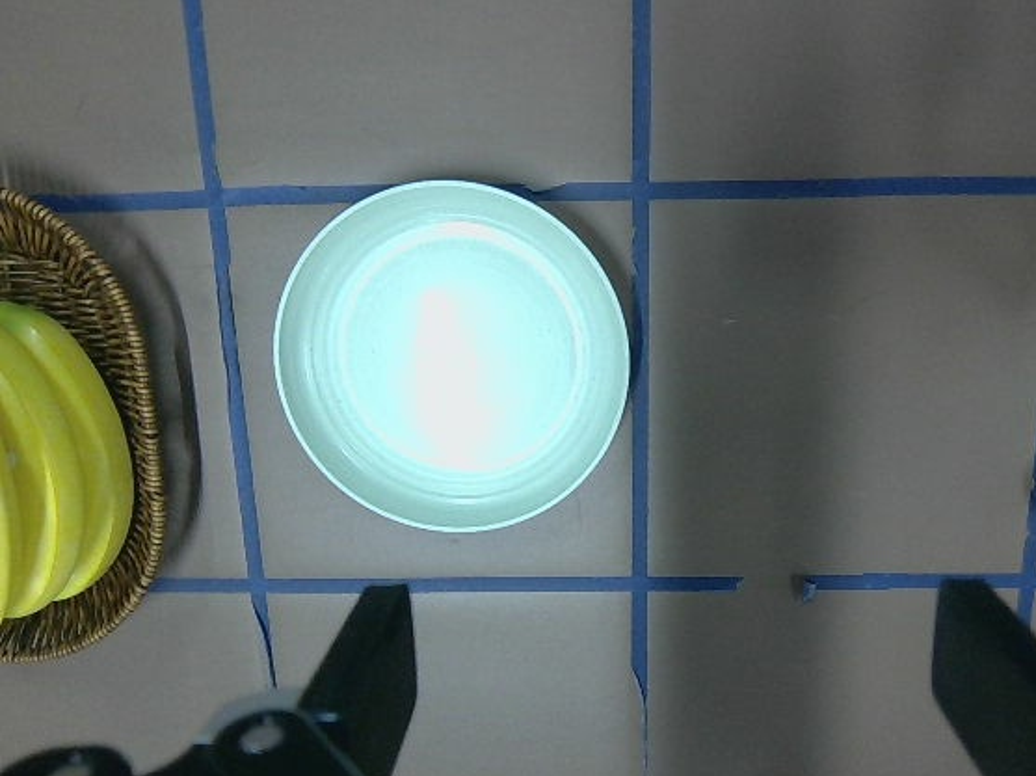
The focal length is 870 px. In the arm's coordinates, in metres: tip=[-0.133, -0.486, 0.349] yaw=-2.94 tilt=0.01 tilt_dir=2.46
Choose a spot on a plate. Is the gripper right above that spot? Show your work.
Plate: pixel (452, 341)
Where the gripper would land: (642, 336)
Error right in the image ≈ -0.107 m
Error up in the image ≈ 0.000 m
Image right, in the arm's axes = (cos(yaw), sin(yaw)) = (cos(-2.94), sin(-2.94)) = (-0.980, -0.200)
Image up, in the arm's axes = (-sin(yaw), cos(yaw)) = (0.200, -0.980)
Move = error right × image right + error up × image up = -0.107 × (-0.980, -0.200) + 0.000 × (0.200, -0.980) = (0.105, 0.021) m
Target = tip + move = (-0.133, -0.486) + (0.105, 0.021) = (-0.028, -0.465) m
Length of the move = √(0.105² + 0.021²) = 0.107 m
Lined up (within 0.02 m)? 0.107 ≥ 0.02, so no
